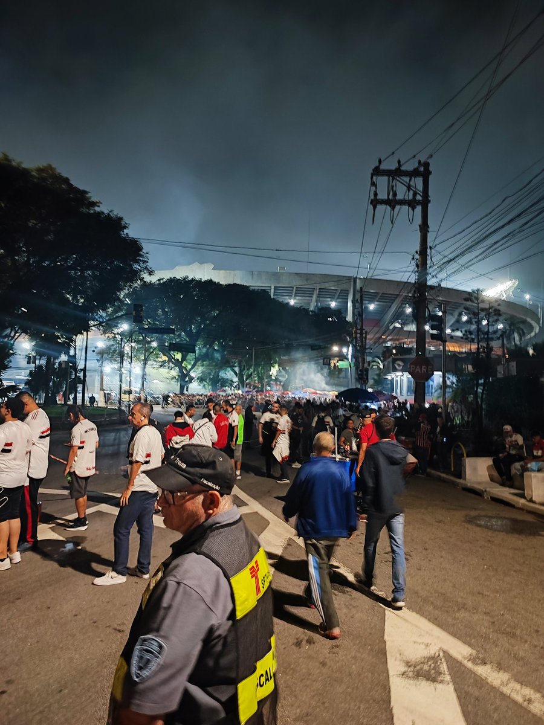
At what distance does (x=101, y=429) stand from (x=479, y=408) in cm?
2083

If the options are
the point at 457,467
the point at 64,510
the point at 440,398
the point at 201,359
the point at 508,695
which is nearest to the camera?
the point at 508,695

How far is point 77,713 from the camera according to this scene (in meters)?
2.78

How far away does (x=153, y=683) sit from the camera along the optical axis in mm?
1270

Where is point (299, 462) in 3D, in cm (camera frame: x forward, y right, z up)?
(1404, 87, -316)

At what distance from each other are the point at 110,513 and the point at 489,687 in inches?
244

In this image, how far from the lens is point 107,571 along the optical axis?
5.04 metres

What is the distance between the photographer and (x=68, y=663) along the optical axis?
3.29m

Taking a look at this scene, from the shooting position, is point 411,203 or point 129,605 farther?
point 411,203

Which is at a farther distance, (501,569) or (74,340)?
(74,340)

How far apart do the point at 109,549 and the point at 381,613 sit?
3.52m

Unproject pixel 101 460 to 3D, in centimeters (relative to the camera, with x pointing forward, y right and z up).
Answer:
(1405, -539, -308)

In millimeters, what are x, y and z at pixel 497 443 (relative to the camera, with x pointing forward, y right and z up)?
(12203, 6173, -2212)

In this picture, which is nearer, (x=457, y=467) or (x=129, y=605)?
(x=129, y=605)

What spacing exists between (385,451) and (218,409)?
7.71 m

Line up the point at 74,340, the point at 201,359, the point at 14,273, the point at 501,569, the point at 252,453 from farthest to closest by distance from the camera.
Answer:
1. the point at 201,359
2. the point at 74,340
3. the point at 14,273
4. the point at 252,453
5. the point at 501,569

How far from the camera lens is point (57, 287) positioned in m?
23.2

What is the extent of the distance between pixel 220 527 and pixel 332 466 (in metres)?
2.67

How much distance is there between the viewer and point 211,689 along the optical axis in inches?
53.5

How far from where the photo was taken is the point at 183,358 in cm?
5000

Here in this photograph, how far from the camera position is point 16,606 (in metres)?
4.16

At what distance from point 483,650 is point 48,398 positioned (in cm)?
3544

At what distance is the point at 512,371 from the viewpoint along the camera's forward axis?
24422 millimetres
